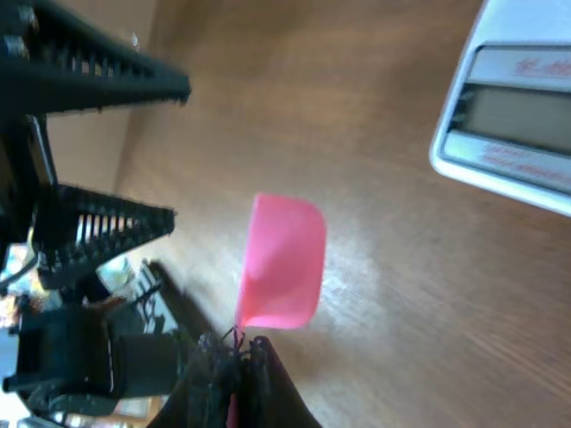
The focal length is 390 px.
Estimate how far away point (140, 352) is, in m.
0.354
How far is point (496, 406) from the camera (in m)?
0.175
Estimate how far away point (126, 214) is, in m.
0.230
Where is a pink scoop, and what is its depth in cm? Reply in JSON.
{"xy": [282, 278], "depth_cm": 10.1}
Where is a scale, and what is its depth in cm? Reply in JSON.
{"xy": [529, 137], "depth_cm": 16.3}
